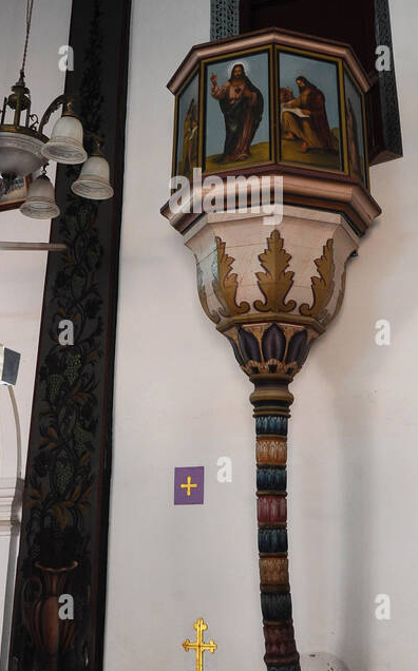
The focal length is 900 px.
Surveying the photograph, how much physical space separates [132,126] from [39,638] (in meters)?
3.49

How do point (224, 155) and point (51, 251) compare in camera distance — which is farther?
point (51, 251)

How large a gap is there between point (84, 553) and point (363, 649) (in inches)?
70.1

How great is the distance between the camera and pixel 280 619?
184 inches

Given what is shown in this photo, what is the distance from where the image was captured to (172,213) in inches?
203

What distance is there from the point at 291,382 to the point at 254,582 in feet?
3.76

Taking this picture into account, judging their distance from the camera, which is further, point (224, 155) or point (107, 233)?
point (107, 233)

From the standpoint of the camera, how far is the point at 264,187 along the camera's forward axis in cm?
476

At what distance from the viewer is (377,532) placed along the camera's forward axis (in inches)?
198

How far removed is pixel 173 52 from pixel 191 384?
2538mm

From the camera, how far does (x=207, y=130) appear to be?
5.00 meters

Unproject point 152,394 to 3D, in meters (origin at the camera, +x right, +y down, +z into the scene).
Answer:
(-0.36, 0.37, 5.86)

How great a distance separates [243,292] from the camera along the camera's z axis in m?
4.90

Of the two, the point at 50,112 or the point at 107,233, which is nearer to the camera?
the point at 50,112

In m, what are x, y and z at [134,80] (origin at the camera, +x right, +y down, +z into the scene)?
(-0.56, -1.91, 6.61)

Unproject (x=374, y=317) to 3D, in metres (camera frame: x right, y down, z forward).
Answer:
(0.98, -0.12, 5.32)

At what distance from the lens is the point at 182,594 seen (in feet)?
17.9

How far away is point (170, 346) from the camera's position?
5866 millimetres

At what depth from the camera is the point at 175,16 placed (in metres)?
6.59

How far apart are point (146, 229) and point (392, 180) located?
1.73 meters

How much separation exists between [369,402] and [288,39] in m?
2.12
